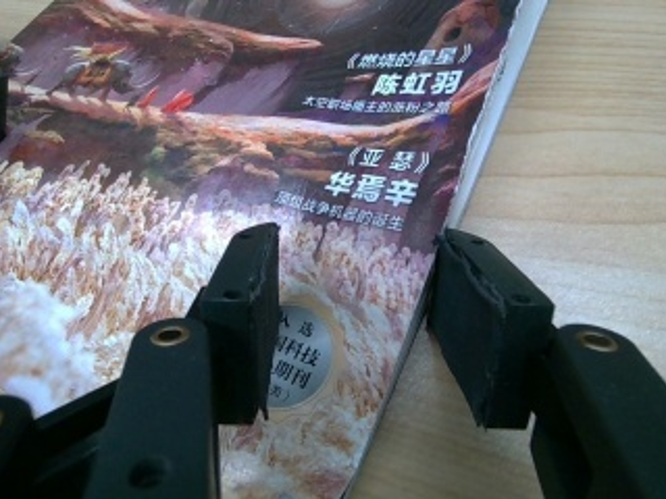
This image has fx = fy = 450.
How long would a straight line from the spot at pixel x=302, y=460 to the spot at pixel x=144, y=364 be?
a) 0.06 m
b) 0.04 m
b) 0.04 m
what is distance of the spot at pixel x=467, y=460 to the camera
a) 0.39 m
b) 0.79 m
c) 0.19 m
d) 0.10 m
d) 0.10 m
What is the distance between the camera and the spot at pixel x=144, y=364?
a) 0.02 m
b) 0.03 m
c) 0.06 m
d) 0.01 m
c) 0.06 m
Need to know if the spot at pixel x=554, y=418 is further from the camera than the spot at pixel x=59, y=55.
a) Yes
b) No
b) No
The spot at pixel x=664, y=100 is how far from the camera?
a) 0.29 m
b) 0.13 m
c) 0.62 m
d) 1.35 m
b) 0.13 m
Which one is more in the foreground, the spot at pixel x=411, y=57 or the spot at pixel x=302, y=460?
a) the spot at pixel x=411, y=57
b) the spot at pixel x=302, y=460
b) the spot at pixel x=302, y=460
